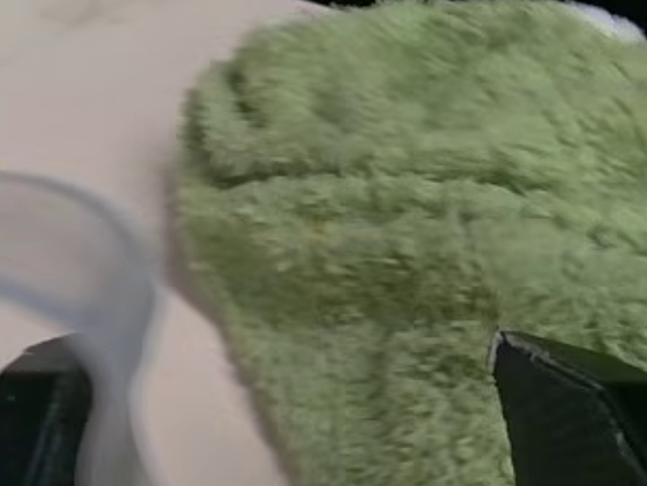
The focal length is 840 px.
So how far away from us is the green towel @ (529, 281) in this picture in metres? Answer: 0.136m
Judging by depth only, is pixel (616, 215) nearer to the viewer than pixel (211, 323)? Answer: yep
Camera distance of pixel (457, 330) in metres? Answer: 0.140m
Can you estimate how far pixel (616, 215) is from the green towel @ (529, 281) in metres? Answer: 0.017m
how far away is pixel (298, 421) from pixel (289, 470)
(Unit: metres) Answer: 0.009m
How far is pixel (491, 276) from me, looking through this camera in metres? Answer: 0.139m
